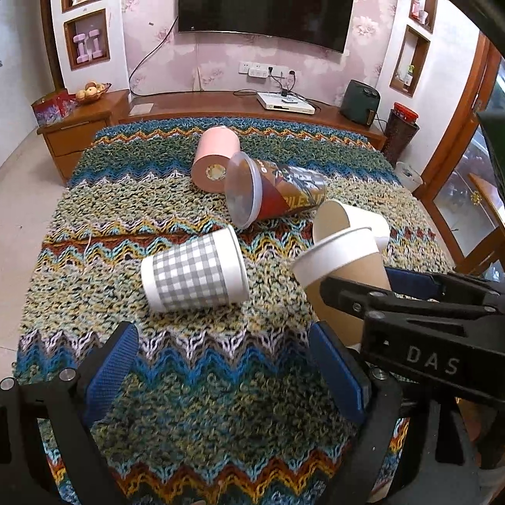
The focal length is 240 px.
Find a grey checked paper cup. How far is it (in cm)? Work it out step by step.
Location: (201, 272)
Edges: (144, 291), (243, 261)
Span in the image = sqrt((243 - 144)**2 + (291 - 261)**2) = 103 px
Actual span ~ 8.4 cm
Distance = focal length * actual span / span in the image = 240 * 8.4 / 103 = 19.6 cm
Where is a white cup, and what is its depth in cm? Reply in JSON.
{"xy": [335, 216], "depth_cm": 23.8}
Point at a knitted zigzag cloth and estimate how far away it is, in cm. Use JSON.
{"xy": [223, 411], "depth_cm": 18.2}
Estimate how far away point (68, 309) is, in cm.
22.2
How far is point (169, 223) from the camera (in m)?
0.29
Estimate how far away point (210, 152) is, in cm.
27.6
